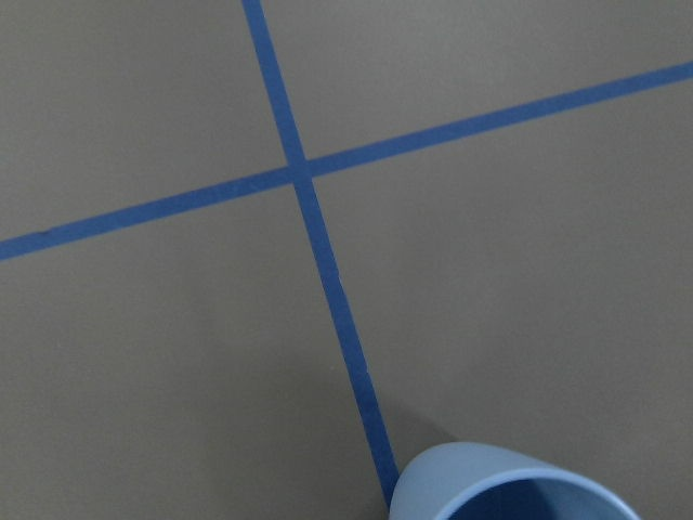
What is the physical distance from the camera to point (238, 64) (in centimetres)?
27.8

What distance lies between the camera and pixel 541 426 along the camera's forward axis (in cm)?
25.5

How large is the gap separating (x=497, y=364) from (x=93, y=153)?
0.783 ft

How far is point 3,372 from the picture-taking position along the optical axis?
24.8cm

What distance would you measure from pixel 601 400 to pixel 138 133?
0.28m

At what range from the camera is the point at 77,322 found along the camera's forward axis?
9.97 inches

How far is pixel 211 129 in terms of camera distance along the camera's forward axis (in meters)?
0.27

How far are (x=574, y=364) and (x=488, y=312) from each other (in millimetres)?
51

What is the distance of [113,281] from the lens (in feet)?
0.84

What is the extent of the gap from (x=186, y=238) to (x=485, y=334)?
0.534 feet

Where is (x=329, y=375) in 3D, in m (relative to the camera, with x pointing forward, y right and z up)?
(0.254, -0.009, -0.057)

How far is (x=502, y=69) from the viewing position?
284 mm

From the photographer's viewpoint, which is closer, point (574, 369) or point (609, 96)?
point (574, 369)

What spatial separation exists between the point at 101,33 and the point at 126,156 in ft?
0.24

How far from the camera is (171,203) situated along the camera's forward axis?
0.27 metres

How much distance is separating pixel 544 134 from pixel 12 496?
328 millimetres

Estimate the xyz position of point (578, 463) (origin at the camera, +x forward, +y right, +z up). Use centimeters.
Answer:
(25.3, 11.7, -10.1)

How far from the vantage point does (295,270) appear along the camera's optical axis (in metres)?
0.26

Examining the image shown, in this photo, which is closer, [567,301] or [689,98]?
[567,301]

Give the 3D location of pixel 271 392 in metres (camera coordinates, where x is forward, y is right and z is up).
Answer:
(0.252, -0.038, -0.065)

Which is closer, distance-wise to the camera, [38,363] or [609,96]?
[38,363]
